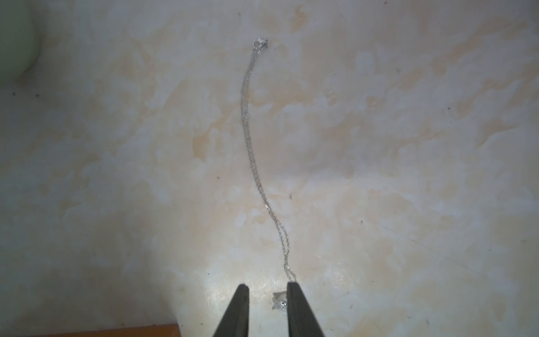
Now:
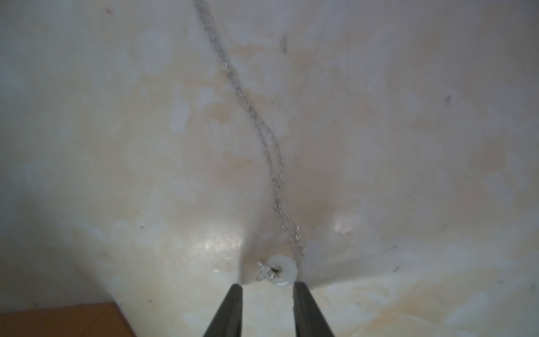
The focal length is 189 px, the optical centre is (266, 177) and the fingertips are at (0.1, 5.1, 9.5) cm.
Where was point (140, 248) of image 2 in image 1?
[204, 286]
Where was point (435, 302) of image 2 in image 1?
[376, 329]
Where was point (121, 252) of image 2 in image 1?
[192, 289]
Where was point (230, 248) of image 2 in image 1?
[257, 289]
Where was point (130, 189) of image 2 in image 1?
[207, 252]
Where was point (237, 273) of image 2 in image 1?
[260, 306]
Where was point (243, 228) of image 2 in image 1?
[266, 277]
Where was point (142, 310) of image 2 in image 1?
[194, 331]
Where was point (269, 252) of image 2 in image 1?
[279, 292]
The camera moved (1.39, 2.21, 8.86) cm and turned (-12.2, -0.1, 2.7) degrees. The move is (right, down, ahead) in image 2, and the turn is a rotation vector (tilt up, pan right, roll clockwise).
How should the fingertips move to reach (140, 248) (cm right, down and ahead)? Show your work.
Match in image 1: (204, 286)
Lens distortion: small
Corrected for the turn = (204, 286) rotated by (12.2, 0.1, -2.7) degrees = (214, 240)
Parallax in x = 214 - 140 = 74 px
Pixels from centre = 214 - 266 = -52 px
Depth = (focal length * move right - pixels from centre * move ahead) / parallax = (189 * 1.39 - (-52) * 8.86) / 74 = (262.71 - (-460.72)) / 74 = 723.43 / 74 = 9.8 cm
Right of the camera ≈ -6.5 cm
Down from the camera ≈ 3.4 cm
From the fingertips = (right, down, depth) - fingertips = (-6.5, 3.4, 9.8) - (0.1, 5.1, 9.5) = (-6.6, -1.7, 0.3) cm
Would closing now pinch that exact spot? no
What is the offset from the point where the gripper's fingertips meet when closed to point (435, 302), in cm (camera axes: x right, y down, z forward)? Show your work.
Match in image 1: (376, 329)
Lens distortion: small
Corrected for the turn = (376, 329) rotated by (12.2, 0.1, -2.7) degrees = (368, 267)
Parallax in x = 368 - 435 = -67 px
Pixels from centre = 368 - 266 = 102 px
Depth = (focal length * move right - pixels from centre * move ahead) / parallax = (189 * 1.39 - 102 * 8.86) / (-67) = (262.71 - 903.72) / (-67) = -641.01 / (-67) = 9.6 cm
Right of the camera ≈ 8.6 cm
Down from the camera ≈ 5.9 cm
From the fingertips = (right, down, depth) - fingertips = (8.6, 5.9, 9.6) - (0.1, 5.1, 9.5) = (8.5, 0.8, 0.1) cm
Would closing now pinch that exact spot? no
